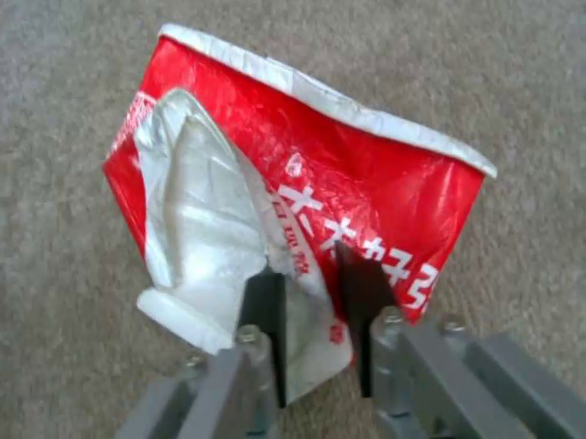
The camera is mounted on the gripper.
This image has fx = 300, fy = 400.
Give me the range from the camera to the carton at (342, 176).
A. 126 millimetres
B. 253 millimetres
A

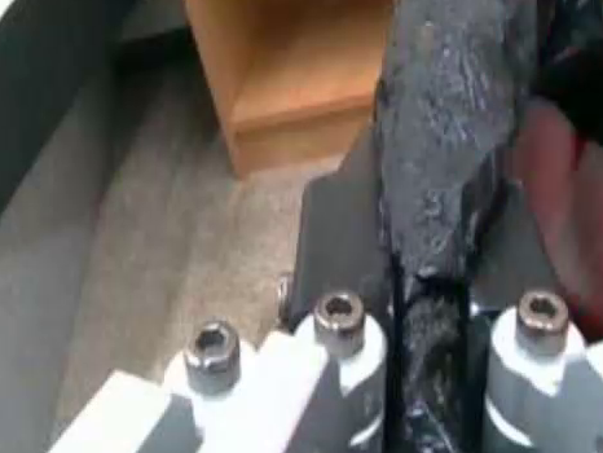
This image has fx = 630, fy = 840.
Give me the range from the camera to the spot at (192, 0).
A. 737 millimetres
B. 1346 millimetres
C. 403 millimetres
A

